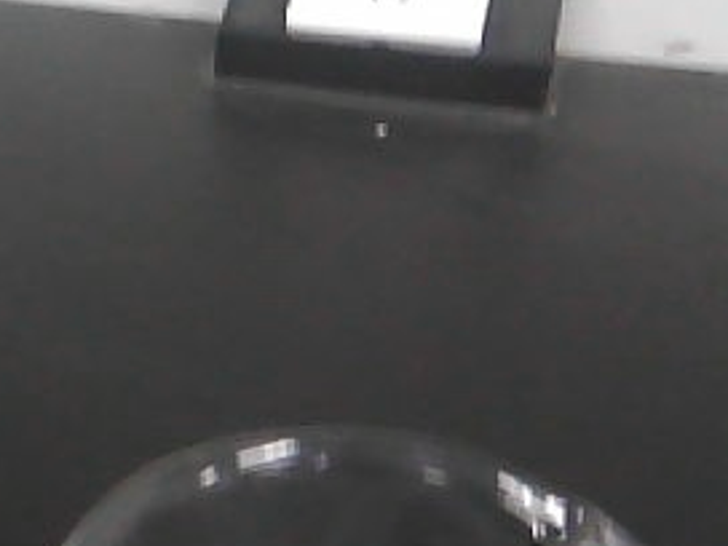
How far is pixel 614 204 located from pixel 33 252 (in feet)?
0.71

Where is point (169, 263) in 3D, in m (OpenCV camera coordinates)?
(-0.065, -0.003, 0.439)

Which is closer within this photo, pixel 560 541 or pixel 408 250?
pixel 560 541

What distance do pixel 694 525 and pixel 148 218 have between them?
220 mm

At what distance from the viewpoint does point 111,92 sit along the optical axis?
0.58m

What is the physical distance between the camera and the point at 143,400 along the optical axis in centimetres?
36.3

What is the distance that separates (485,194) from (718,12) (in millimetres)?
205

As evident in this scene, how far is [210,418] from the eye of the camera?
1.170 ft

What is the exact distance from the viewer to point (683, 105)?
0.61 meters

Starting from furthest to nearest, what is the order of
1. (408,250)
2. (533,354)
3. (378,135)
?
(378,135) → (408,250) → (533,354)

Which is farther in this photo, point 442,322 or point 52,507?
point 442,322

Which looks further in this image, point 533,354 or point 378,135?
point 378,135

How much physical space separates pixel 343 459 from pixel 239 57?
44.3cm

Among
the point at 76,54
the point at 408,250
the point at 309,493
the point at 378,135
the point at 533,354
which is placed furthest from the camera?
the point at 76,54

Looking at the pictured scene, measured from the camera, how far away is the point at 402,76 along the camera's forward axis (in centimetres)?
59.3

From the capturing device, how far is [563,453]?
0.36 meters

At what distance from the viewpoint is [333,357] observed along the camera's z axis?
0.39m

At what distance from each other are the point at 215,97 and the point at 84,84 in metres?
0.06

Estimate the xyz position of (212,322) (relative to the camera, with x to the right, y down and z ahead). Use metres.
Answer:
(-0.046, 0.015, 0.405)

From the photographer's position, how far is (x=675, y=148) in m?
0.57

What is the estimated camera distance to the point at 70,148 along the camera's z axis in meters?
0.52

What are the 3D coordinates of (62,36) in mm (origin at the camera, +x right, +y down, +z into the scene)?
(-149, -118, 645)
